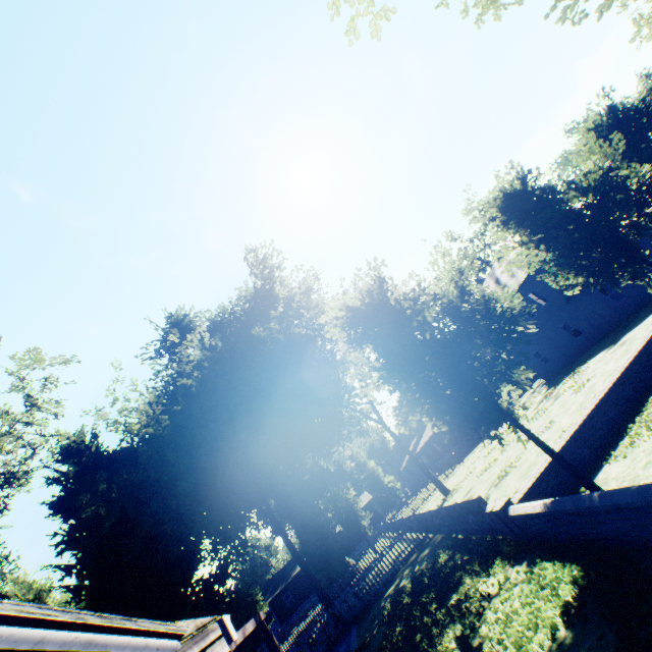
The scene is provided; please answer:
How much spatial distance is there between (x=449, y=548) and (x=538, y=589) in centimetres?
782

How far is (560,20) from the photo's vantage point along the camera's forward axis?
3.26m

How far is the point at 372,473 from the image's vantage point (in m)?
63.0

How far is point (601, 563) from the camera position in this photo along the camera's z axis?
531 cm

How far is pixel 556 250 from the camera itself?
11.0m

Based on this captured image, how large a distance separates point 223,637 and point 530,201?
1341 cm

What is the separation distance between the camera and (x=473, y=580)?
8898 mm

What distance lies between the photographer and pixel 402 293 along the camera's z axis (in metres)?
8.91

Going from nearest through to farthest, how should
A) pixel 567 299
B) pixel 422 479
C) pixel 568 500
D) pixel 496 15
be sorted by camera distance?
pixel 496 15, pixel 568 500, pixel 567 299, pixel 422 479

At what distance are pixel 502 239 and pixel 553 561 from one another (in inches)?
373

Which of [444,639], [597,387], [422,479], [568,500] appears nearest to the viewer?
[568,500]

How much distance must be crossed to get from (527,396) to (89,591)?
40.7 m

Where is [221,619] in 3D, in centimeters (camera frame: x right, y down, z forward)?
(-177, 497, 551)

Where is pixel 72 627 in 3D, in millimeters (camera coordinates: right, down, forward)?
(-1896, 2254, 2441)

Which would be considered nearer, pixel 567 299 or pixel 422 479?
pixel 567 299

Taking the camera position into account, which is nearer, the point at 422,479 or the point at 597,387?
the point at 597,387

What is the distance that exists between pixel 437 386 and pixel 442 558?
9172 mm

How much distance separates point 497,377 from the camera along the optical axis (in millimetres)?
7512

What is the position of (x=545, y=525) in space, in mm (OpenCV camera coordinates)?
(4648, 4217, 6902)

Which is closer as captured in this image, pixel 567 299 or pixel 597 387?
pixel 597 387

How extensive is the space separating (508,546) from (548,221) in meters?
10.1

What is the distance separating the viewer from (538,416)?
2030cm

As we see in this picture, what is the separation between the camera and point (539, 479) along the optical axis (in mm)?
8562
